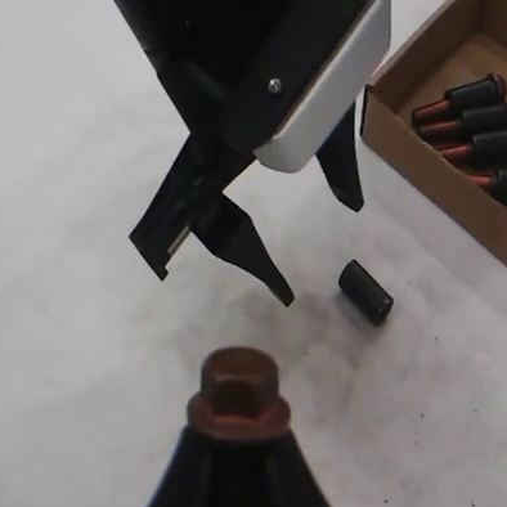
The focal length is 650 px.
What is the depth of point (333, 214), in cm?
42.9
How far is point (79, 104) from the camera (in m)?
0.494
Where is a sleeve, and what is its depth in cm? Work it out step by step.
Pixel: (366, 290)
Edges: (344, 270), (387, 316)
Span in pixels = √((387 − 344)² + (316 − 270)²) = 63 px
Real span ≈ 3.7 cm
Depth = focal length × real span ÷ span in pixels = 650 × 3.7 ÷ 63 = 38.2 cm
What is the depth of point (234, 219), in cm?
30.6
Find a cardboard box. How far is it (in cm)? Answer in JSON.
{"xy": [445, 192], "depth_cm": 41.6}
